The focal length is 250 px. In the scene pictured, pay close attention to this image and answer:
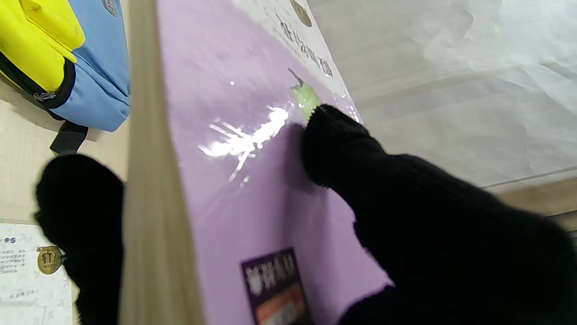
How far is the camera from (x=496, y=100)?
0.496 metres

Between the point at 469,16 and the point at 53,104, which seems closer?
the point at 53,104

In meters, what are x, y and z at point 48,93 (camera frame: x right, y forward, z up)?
(-0.231, 0.245, 0.069)

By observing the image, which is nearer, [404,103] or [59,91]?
[59,91]

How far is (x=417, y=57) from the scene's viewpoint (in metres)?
0.546

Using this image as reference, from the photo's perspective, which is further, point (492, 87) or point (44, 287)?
point (492, 87)

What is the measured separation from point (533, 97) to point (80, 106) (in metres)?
0.770

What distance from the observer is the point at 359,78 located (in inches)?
21.95

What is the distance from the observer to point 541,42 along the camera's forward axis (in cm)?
51.5

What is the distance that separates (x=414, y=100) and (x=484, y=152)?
0.164 meters

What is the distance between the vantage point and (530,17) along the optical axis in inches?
21.00

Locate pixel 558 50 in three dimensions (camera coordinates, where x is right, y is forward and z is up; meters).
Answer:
(0.592, 0.506, 0.234)

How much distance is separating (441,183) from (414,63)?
0.596 metres

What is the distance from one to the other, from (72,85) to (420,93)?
590 mm

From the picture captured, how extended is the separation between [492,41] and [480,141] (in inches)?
9.30

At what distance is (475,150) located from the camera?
1.576ft

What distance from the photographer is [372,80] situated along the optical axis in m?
0.551

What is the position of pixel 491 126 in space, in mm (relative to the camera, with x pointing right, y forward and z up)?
(426, 486, 70)

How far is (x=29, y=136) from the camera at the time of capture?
0.790 ft

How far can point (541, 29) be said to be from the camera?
1.716ft

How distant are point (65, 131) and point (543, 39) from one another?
882 millimetres
